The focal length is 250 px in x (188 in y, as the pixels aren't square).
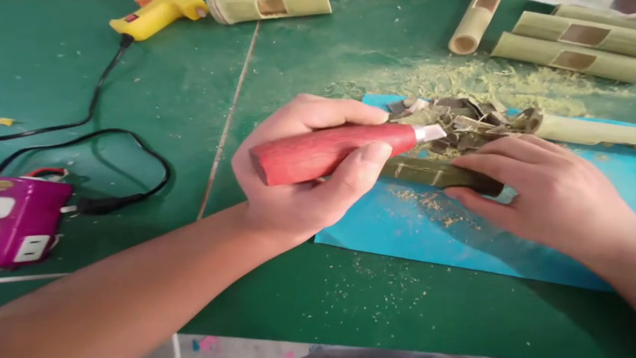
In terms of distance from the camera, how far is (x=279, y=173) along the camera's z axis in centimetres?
11.7

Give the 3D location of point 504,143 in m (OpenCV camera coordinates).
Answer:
(0.137, -0.035, 0.162)

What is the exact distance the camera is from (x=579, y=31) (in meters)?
0.204

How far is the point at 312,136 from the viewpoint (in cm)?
12.0

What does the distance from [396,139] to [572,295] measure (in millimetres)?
228

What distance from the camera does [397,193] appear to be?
223 mm

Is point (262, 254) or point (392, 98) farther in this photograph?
point (392, 98)

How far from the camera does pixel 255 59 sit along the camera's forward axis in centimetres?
31.7

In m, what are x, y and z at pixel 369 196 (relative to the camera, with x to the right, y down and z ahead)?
(0.048, 0.022, 0.229)

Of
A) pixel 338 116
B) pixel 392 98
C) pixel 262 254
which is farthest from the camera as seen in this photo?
pixel 392 98

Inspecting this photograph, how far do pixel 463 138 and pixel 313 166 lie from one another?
0.561ft

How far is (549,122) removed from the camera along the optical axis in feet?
0.602

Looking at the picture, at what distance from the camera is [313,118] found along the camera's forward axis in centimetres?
12.4

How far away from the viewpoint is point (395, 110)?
0.249 meters

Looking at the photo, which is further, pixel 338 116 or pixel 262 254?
pixel 262 254

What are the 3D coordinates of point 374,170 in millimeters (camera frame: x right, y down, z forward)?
(27, -6, 117)

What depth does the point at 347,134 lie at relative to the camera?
125mm

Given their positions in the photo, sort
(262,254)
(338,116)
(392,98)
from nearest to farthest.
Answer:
(338,116), (262,254), (392,98)

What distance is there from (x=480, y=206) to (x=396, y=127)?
0.358 ft

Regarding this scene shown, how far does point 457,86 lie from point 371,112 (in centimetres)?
18.6

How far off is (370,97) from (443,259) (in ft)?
0.732

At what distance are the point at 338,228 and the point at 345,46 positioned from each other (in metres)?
0.274

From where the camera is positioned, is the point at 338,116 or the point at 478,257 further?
the point at 478,257
